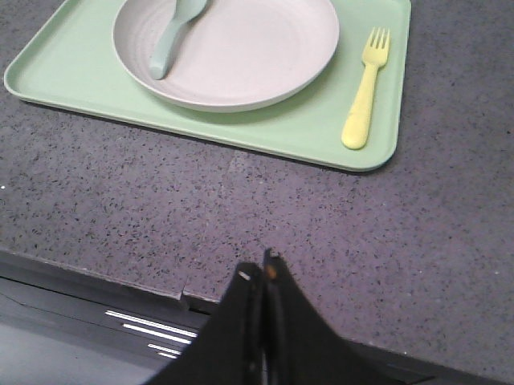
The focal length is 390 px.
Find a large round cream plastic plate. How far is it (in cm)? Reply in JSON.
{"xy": [250, 52], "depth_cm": 41.5}
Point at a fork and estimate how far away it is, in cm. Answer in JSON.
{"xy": [354, 135], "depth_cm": 34.7}
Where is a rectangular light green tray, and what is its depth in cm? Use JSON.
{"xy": [68, 68], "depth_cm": 40.3}
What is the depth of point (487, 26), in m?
0.439
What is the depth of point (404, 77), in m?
0.399
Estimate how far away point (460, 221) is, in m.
0.314
